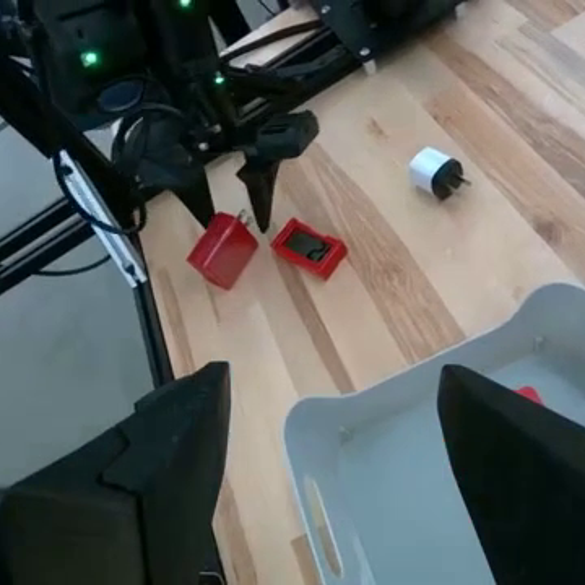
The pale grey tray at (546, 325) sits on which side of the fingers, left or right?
Right
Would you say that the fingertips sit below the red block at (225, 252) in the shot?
Yes
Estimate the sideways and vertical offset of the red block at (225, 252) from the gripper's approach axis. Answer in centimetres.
Left by 6.7 centimetres and down by 7.5 centimetres
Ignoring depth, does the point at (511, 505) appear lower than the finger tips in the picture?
Yes
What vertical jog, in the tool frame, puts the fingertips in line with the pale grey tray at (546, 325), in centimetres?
Down by 8.0 centimetres
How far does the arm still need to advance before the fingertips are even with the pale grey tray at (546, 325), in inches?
8.3 inches
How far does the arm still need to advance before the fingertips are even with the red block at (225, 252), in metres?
0.366 metres
